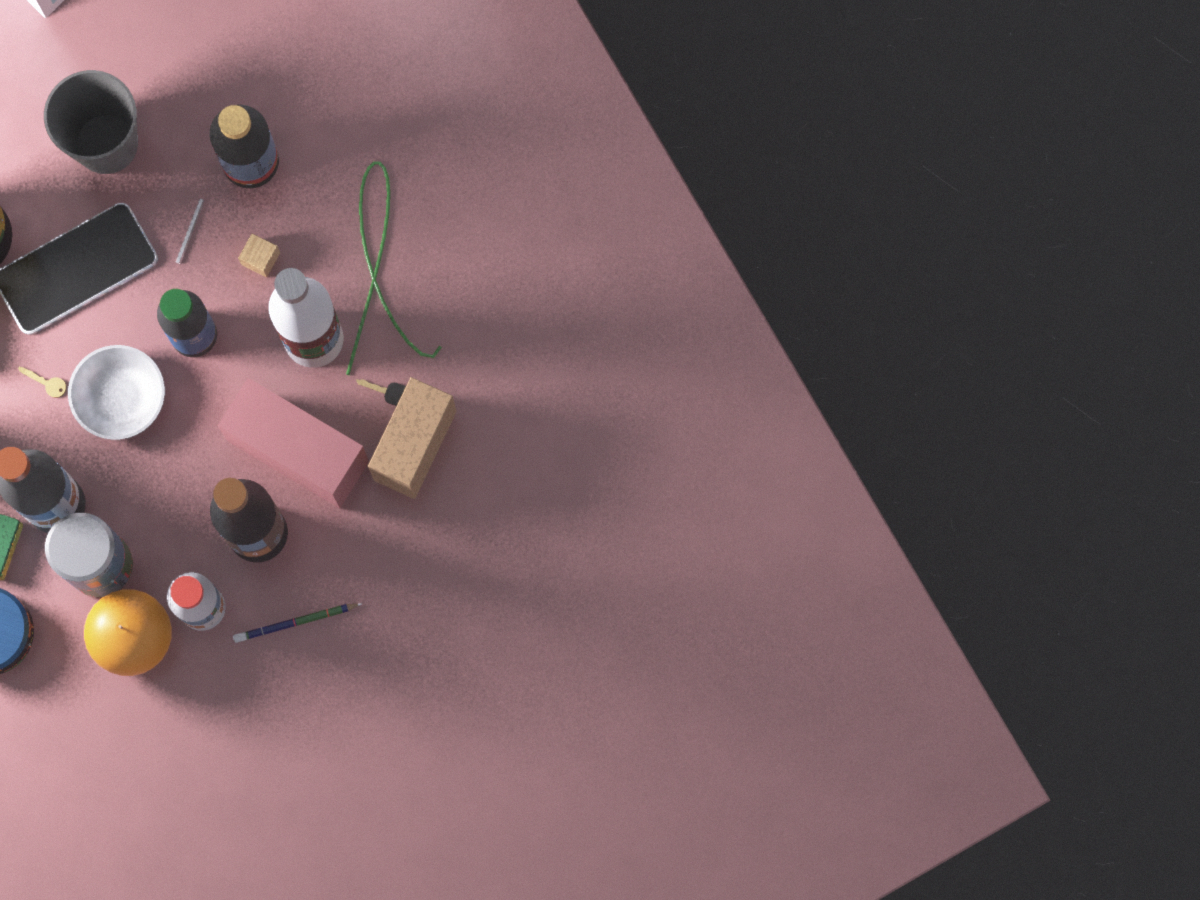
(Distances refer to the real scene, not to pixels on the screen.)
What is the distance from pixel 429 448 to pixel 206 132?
1.372 ft

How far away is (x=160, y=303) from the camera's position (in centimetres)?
282.1

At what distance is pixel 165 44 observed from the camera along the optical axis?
9.869 ft

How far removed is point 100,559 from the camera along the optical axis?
278.8 centimetres

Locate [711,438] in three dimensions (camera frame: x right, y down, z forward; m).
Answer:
(0.111, -0.011, 2.935)

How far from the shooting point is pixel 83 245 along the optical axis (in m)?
2.96

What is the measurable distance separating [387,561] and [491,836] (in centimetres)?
29.0

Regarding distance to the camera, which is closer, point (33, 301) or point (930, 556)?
point (33, 301)

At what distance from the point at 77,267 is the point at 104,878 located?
0.61 m

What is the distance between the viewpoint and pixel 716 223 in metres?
3.71

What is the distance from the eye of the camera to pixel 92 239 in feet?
9.72

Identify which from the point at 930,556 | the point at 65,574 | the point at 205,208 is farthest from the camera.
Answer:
the point at 930,556

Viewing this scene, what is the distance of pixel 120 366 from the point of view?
2.94 metres

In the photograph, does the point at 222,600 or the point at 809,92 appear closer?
the point at 222,600

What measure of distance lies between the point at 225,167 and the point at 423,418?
33.0 centimetres

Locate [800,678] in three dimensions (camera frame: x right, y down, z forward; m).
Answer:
(0.197, 0.225, 2.892)

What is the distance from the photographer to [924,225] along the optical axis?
12.166 feet

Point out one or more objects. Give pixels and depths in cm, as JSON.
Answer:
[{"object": "key", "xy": [50, 384], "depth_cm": 293.9}, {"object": "bottle", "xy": [38, 487], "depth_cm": 275.3}]
